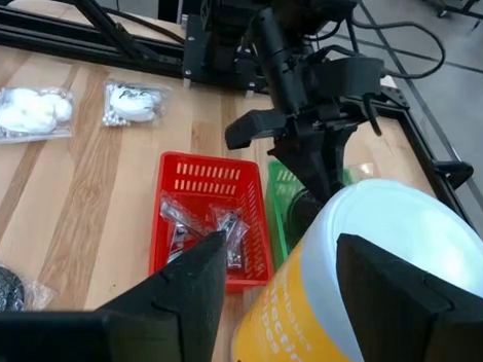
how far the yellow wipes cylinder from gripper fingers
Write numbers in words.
ten centimetres
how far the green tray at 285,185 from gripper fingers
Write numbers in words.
thirty-two centimetres
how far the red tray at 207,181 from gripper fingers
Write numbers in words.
thirty centimetres
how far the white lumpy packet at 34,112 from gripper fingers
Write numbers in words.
forty-two centimetres
